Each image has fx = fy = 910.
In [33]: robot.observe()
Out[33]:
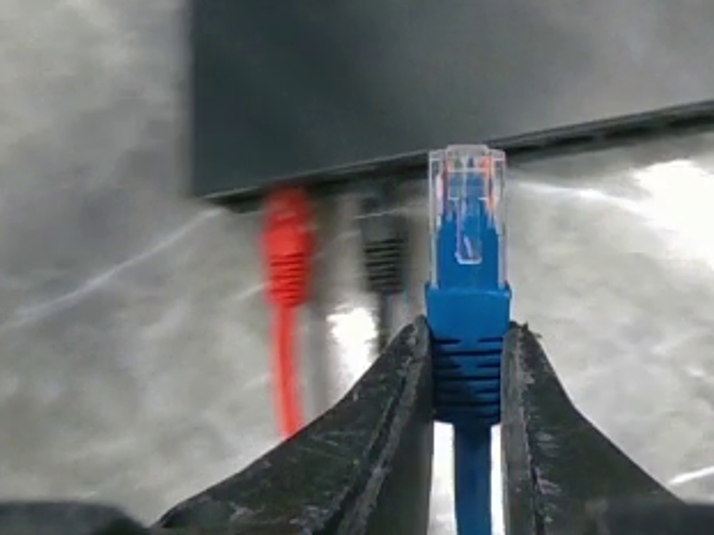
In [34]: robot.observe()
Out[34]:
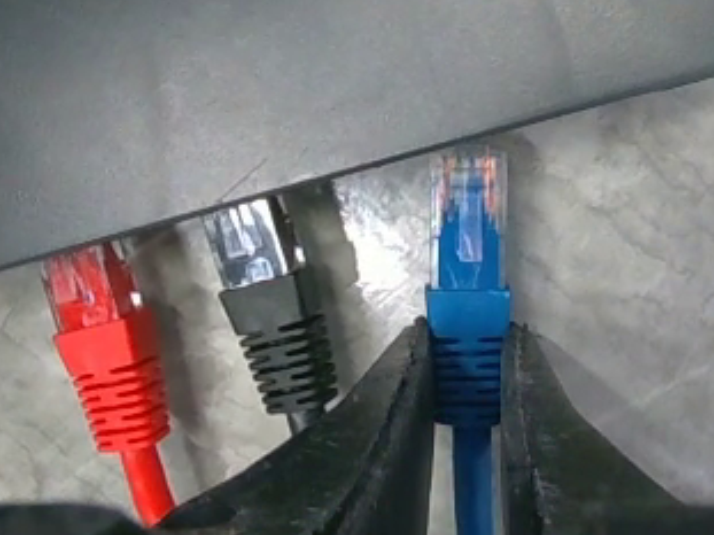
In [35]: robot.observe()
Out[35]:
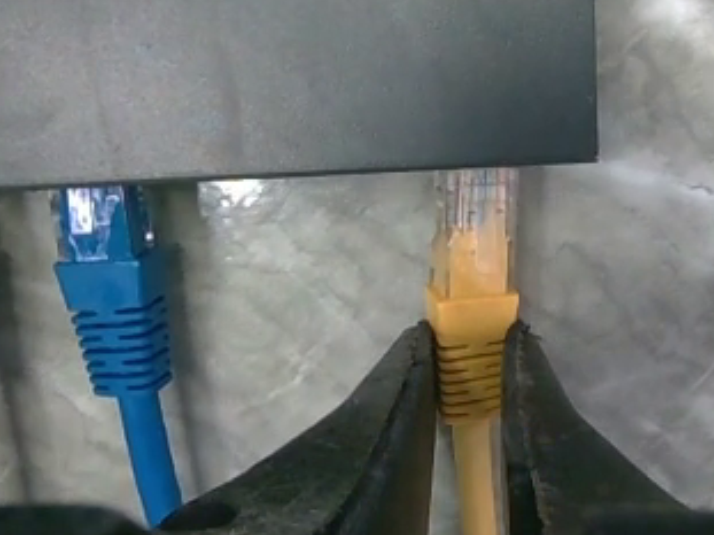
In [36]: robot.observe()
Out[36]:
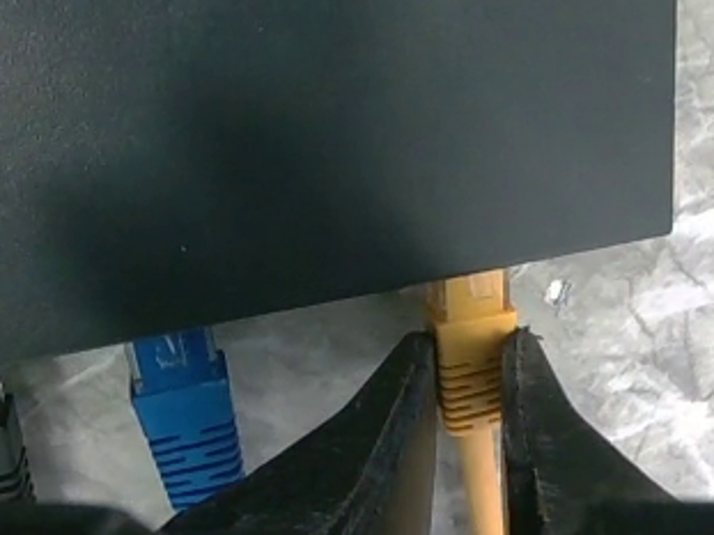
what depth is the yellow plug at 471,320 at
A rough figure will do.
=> That's 0.14 meters.
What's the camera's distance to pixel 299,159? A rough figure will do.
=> Roughly 0.12 meters from the viewpoint.
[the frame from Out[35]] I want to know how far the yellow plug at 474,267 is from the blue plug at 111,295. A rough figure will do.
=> I'd say 0.05 meters.
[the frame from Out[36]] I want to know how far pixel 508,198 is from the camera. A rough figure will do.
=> I'd estimate 0.13 meters.
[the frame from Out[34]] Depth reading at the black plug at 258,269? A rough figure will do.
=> 0.14 meters from the camera.
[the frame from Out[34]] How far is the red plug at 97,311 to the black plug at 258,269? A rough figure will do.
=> My estimate is 0.03 meters.
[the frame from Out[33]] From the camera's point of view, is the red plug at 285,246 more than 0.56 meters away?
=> nope
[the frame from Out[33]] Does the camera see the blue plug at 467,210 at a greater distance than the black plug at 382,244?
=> nope
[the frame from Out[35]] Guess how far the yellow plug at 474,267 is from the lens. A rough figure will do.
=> 0.14 meters from the camera.
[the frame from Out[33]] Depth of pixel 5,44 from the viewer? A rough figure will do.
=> I'd say 0.35 meters.
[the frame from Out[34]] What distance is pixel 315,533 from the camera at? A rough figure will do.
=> Pixel 315,533 sits about 0.07 meters away.
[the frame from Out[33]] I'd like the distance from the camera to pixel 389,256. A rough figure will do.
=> The camera is 0.26 meters from pixel 389,256.
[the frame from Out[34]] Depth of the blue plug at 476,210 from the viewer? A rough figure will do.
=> Roughly 0.14 meters.
